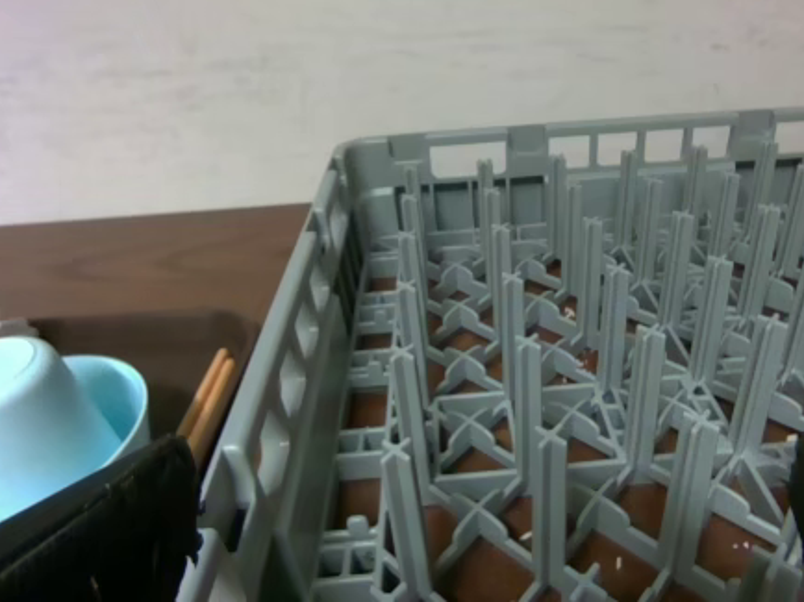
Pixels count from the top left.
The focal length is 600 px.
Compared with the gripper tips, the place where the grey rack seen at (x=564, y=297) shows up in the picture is higher.
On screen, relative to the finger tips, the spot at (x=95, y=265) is higher.
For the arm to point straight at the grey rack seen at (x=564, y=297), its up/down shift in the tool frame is 12.7cm down.
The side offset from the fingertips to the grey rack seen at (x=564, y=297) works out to 5.6cm to the right.
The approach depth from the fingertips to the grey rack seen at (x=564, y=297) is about 30.9cm.
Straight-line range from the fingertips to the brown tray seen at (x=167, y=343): 38.5cm.
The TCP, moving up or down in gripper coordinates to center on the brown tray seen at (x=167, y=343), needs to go 14.9cm down.
